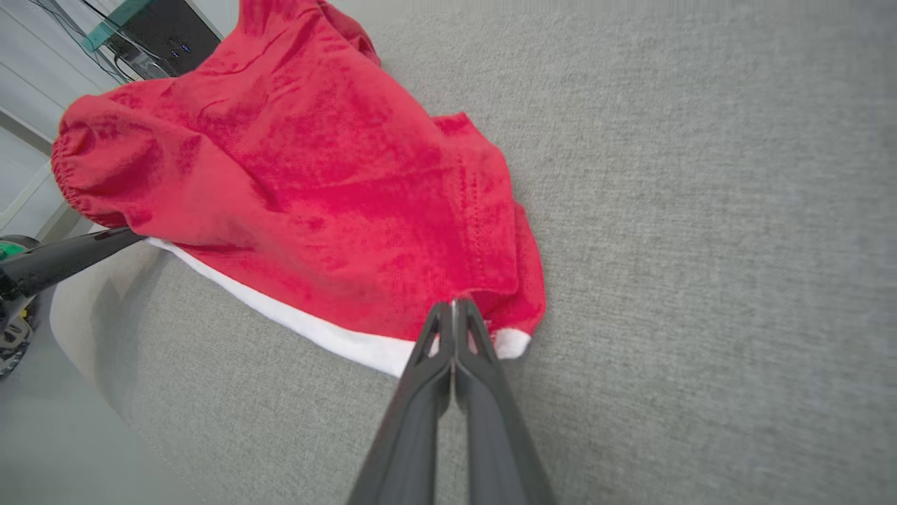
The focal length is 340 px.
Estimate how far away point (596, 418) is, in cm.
9.3
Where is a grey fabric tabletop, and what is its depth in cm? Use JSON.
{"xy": [701, 211], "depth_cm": 10.2}
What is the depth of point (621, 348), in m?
0.097
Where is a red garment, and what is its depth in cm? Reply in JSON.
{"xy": [316, 197], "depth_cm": 16.5}
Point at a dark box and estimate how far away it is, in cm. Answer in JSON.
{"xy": [165, 34], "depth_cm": 128.3}
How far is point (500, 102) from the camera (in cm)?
16.4
